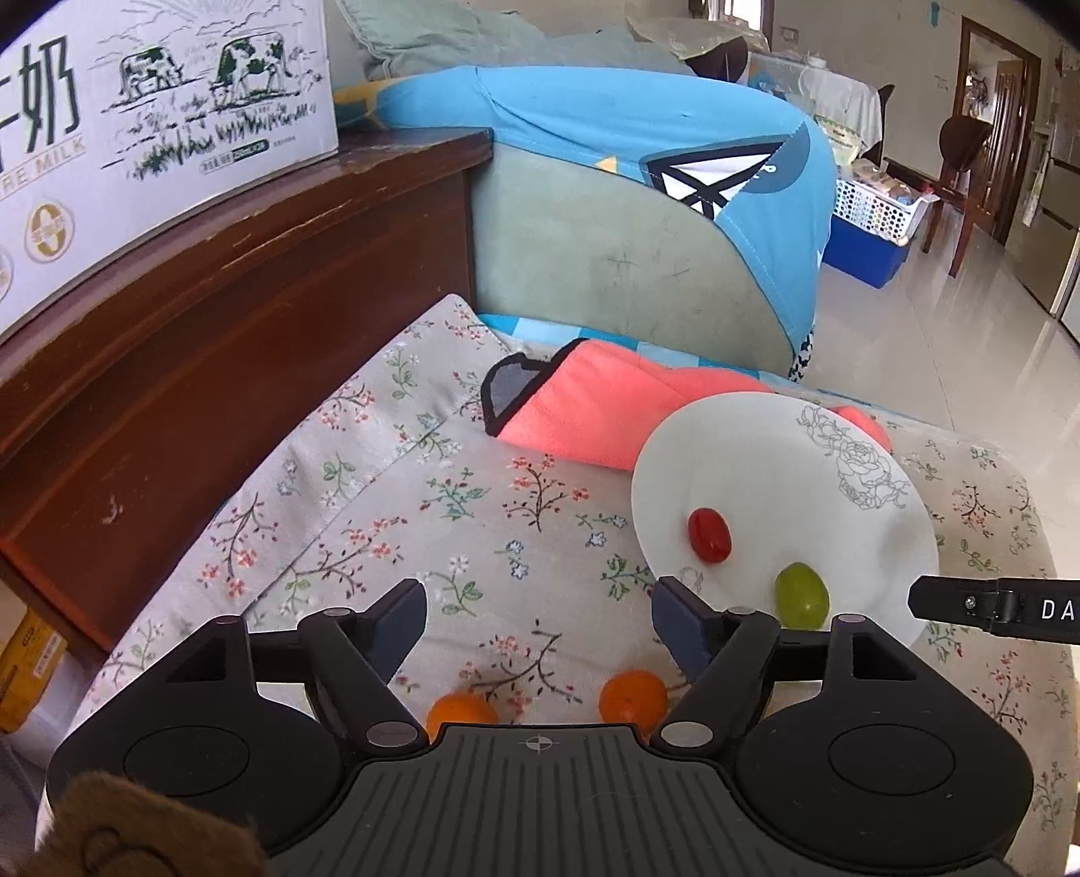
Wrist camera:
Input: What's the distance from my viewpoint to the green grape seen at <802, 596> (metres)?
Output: It's roughly 0.218 metres from the lens.
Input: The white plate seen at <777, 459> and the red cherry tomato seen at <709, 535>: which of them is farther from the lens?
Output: The white plate is further.
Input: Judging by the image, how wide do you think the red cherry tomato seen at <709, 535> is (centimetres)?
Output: 2.2 centimetres, roughly.
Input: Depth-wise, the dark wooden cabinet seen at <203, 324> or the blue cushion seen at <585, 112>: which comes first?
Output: Should be the dark wooden cabinet.
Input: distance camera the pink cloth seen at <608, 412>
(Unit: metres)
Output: Looks like 0.317 metres.
